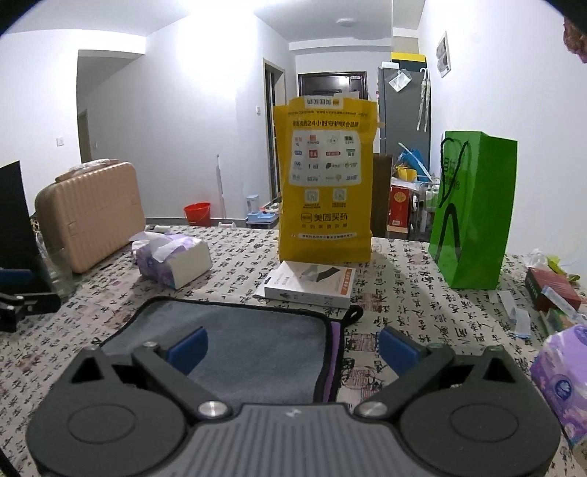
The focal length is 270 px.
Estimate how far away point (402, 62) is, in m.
2.203
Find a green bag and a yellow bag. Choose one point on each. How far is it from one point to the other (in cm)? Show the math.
Green bag: at (477, 163), depth: about 32.4 cm
Yellow bag: at (325, 134), depth: about 39.0 cm
Offset across the image: about 23.5 cm
Depth offset = 39.0 - 32.4 = 6.6 cm
Distance = sqrt(offset across the image^2 + depth offset^2) = sqrt(23.5^2 + 6.6^2) = 24.4 cm
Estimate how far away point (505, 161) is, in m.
0.308
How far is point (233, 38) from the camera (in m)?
2.092
